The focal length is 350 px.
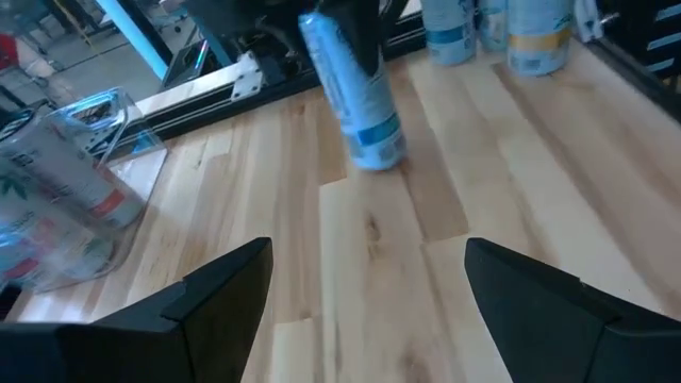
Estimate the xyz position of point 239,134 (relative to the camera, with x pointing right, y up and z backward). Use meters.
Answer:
(-0.150, 0.088, -0.502)

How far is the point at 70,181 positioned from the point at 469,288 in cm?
42.5

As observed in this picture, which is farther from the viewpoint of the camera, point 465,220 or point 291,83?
point 291,83

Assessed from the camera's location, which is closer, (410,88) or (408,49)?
(410,88)

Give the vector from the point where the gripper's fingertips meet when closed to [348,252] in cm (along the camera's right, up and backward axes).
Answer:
(-0.5, -3.3, -20.1)

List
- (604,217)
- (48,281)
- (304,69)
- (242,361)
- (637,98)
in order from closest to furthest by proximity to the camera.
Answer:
(242,361)
(604,217)
(637,98)
(48,281)
(304,69)

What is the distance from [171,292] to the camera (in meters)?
0.068

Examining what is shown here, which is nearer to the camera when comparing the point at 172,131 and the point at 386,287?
the point at 386,287

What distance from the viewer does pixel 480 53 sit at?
0.431m

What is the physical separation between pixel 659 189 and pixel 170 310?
1.072 ft

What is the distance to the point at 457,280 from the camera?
26.2 cm

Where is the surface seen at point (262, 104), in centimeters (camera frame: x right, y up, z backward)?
(-12.5, 13.9, -53.2)

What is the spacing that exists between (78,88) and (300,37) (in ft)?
13.760

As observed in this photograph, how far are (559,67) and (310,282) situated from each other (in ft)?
1.116

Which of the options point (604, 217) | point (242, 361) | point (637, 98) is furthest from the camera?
point (637, 98)

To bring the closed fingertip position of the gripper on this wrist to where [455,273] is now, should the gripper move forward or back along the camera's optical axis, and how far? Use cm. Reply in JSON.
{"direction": "forward", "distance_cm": 15.5}

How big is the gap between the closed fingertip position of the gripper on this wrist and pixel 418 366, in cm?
16.3

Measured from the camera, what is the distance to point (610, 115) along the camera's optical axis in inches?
12.09

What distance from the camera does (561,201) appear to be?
27.3 centimetres

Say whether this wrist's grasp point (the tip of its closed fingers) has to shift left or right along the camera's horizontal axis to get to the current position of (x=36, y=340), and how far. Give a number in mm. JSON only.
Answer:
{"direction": "left", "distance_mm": 41}

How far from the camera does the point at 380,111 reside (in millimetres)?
298

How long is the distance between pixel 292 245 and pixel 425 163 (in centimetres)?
15.6

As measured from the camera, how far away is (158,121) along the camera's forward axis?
58.8cm

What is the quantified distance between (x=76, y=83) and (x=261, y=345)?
436.9cm

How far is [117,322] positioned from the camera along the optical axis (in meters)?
0.057

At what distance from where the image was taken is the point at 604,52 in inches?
14.15

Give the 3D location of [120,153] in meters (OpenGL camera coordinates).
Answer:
(-0.367, 0.068, -0.565)
